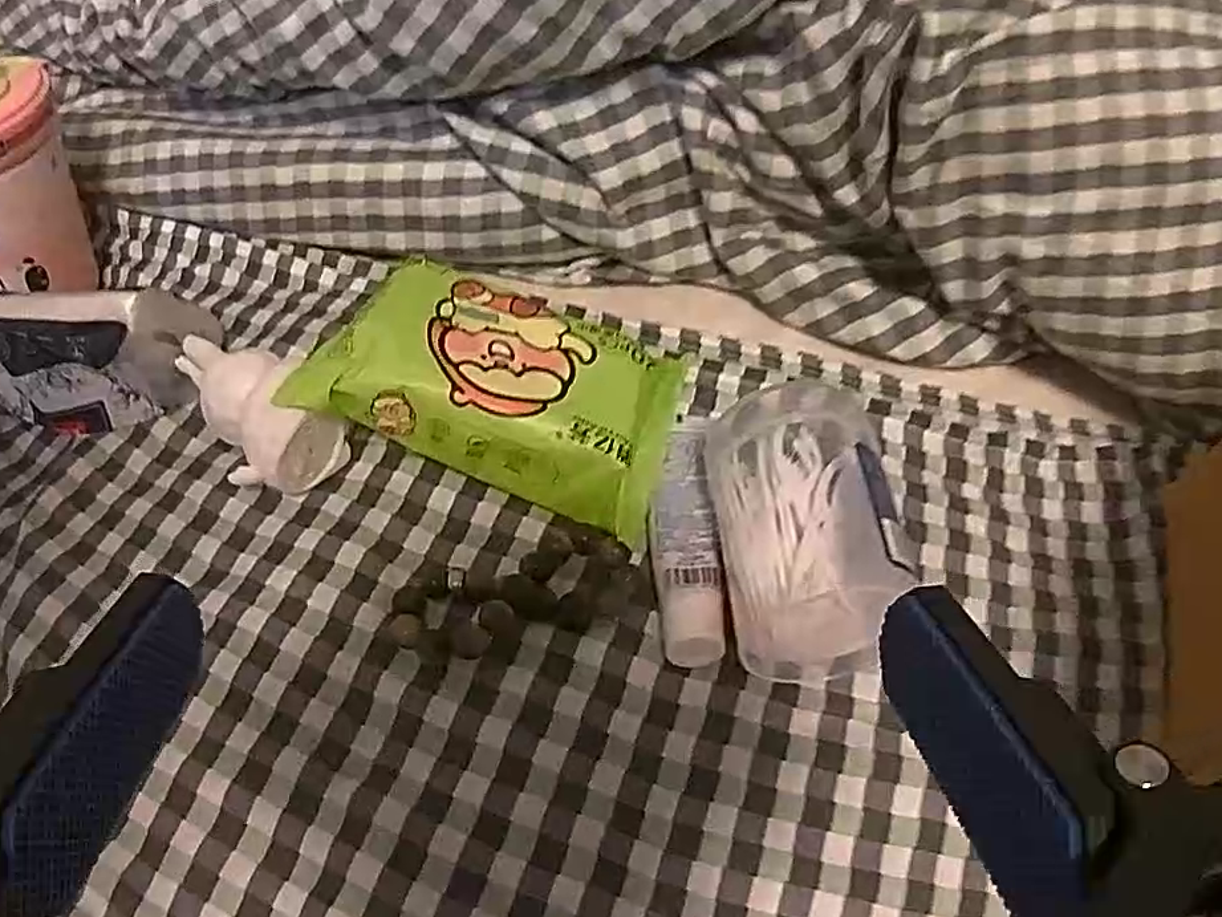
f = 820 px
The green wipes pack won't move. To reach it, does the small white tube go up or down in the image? up
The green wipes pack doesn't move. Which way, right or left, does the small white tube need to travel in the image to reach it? left
